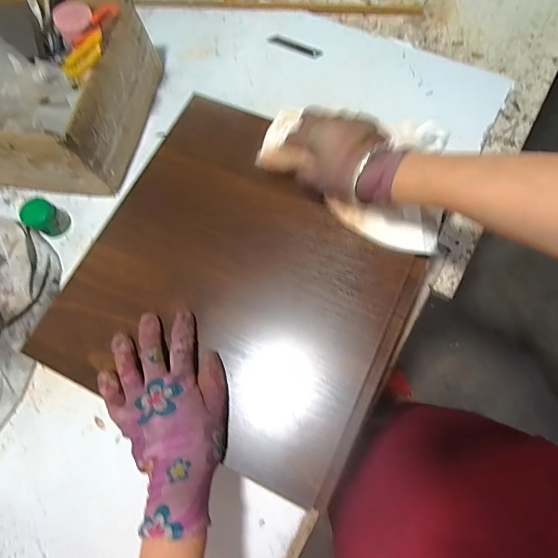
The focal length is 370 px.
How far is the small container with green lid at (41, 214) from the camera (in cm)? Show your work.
Endpoints: (21, 204), (66, 231)
Actual span ≈ 7.1 cm
Span in pixels = √((66 - 21)² + (231 - 204)²) = 52 px
Distance from the camera = focal length · actual span / span in pixels = 370 · 7.1 / 52 = 50.5 cm
